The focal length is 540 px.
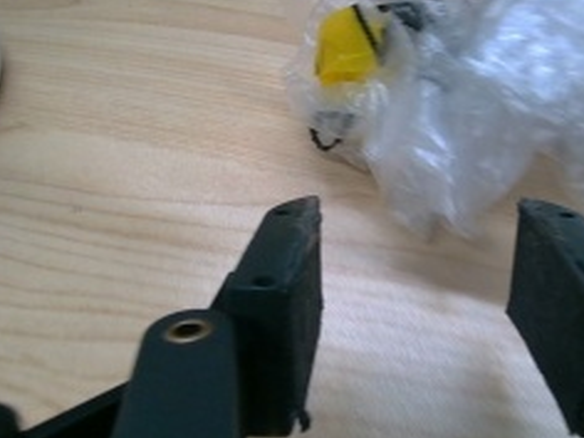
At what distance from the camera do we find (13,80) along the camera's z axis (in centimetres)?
19.7

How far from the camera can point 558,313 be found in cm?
7.6

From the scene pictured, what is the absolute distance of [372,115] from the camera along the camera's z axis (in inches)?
4.07

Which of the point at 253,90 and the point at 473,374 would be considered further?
the point at 253,90

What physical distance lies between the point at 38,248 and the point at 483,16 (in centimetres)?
12.8

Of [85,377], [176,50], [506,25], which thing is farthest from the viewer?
[176,50]

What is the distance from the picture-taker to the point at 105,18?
21.0 centimetres

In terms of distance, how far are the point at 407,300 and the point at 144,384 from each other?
0.08 meters

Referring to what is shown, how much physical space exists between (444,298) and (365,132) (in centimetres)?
4.7

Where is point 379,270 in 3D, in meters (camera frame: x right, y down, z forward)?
(0.022, 0.013, 0.134)

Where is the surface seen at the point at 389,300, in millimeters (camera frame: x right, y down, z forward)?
(24, 20, 129)

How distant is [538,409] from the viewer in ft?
0.36

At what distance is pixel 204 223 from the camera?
0.15 meters

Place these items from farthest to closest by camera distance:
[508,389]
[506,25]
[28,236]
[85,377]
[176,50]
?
[176,50] → [28,236] → [85,377] → [508,389] → [506,25]

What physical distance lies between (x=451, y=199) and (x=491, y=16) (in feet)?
0.11

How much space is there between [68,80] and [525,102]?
157 mm

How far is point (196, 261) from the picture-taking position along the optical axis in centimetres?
14.5

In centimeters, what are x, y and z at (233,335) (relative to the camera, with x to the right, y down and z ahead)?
(-0.7, 1.5, 7.2)

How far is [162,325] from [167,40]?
0.15 metres

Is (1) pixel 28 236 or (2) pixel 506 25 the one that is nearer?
(2) pixel 506 25

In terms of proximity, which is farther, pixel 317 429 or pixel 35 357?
pixel 35 357

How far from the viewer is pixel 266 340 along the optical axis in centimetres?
7.5

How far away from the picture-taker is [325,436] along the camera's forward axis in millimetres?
115
